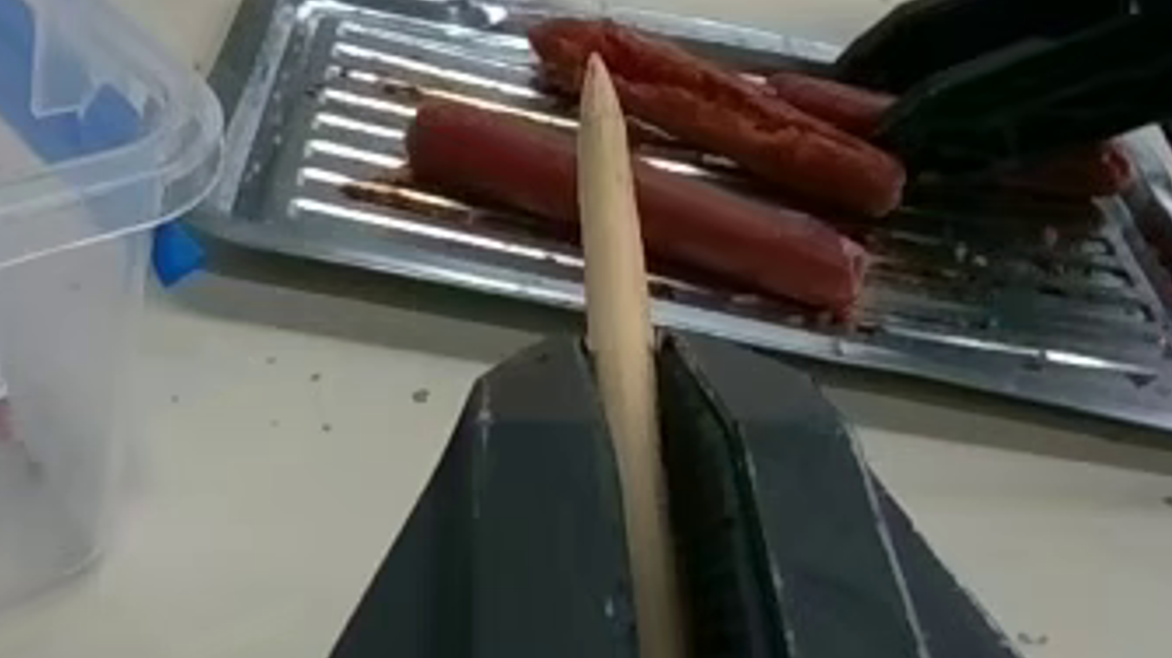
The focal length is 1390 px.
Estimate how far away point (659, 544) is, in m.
0.081
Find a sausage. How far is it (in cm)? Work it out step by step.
Location: (680, 92)
Edge pixels: (532, 28), (897, 196)
Size in the image = √((897 - 532)² + (196 - 28)²) = 402 px
True size ≈ 9.7 cm
Depth = focal length · true size / size in the image = 1390 · 9.7 / 402 = 33.5 cm
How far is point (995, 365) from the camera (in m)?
0.274
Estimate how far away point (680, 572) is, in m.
0.079
